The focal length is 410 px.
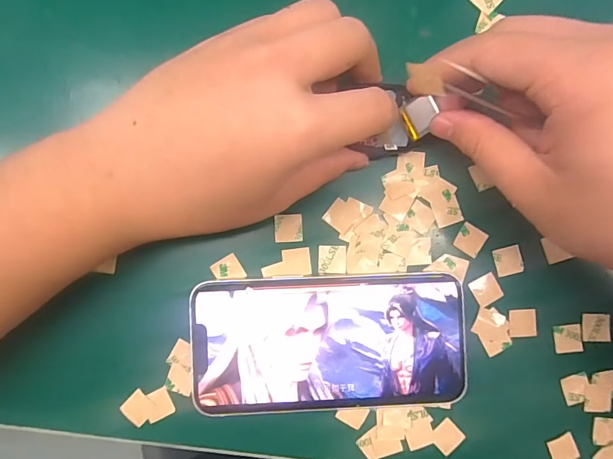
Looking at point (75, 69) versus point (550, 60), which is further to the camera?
point (75, 69)

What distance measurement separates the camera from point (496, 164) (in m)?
0.181

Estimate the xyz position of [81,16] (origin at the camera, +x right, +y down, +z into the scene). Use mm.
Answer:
(-123, -116, 217)

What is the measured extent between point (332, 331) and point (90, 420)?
14.4cm

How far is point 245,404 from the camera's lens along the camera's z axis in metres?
0.213

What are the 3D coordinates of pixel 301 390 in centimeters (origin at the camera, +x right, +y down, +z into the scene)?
(-0.3, 8.5, 21.5)

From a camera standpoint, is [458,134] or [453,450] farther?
[453,450]

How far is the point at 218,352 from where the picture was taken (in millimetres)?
212

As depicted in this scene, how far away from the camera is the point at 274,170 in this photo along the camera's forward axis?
15.6 centimetres

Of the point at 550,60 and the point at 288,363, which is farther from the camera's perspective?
the point at 288,363

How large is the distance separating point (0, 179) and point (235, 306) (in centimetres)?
11.8

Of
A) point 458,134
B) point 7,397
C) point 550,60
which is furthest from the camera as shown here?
point 7,397

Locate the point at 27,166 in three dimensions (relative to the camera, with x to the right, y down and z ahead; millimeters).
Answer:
(-113, -25, 160)

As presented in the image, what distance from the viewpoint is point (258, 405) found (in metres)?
0.214

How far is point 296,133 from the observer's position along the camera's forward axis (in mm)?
151

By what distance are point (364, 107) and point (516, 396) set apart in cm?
18.3

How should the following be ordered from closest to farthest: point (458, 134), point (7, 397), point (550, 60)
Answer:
point (550, 60) < point (458, 134) < point (7, 397)

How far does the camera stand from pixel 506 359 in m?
0.232

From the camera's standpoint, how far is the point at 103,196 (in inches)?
6.26

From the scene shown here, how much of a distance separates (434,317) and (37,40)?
261 mm

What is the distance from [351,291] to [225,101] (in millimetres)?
118

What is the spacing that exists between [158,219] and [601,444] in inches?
10.49

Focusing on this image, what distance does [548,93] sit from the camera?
0.488 ft
